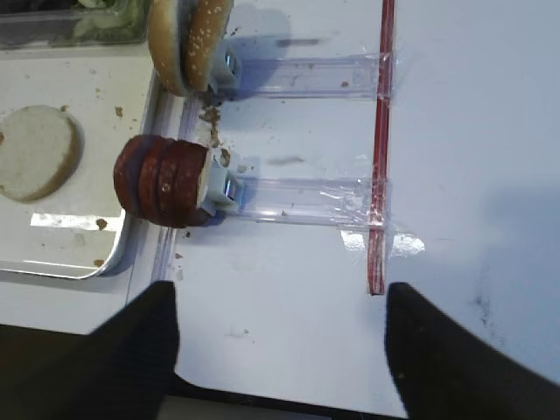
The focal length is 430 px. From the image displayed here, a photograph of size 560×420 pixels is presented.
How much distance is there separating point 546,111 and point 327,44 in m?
0.18

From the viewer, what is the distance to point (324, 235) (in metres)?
0.32

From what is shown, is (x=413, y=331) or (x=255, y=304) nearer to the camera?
(x=413, y=331)

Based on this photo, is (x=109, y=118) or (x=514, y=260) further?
(x=109, y=118)

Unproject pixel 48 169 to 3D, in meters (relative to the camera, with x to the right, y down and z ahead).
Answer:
(-0.200, -0.024, 0.369)

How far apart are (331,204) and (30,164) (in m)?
0.26

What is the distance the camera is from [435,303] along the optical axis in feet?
0.97

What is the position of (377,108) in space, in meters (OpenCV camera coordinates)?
(0.076, -0.071, 0.344)

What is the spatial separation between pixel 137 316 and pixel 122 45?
1.237ft

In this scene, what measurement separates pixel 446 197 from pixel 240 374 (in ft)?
0.65

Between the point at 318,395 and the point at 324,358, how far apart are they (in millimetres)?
24

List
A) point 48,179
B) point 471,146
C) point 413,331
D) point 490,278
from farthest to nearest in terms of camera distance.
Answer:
point 48,179, point 471,146, point 490,278, point 413,331

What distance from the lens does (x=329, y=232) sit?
0.32 m

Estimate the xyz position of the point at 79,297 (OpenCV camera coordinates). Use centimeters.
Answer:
(-16.3, 8.1, 34.6)

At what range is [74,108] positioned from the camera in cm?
39.8

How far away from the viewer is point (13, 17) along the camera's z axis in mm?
389

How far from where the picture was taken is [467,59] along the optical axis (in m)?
0.34

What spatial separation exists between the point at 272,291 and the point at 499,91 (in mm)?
230

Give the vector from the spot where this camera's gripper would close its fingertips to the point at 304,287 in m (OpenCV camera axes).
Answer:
(0.016, 0.034, 0.195)

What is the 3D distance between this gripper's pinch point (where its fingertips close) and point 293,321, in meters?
0.20

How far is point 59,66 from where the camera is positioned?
1.367 ft

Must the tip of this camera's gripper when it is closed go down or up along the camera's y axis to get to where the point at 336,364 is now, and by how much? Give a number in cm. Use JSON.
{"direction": "down", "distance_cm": 8.3}

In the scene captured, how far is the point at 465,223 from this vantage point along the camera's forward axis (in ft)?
1.00

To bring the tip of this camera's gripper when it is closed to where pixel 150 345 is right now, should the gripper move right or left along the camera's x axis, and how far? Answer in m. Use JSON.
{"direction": "left", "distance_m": 0.030}

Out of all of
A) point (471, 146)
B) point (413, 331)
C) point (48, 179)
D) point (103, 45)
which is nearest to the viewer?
point (413, 331)

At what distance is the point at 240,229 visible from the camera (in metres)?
0.34

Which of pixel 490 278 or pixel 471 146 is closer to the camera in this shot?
pixel 490 278
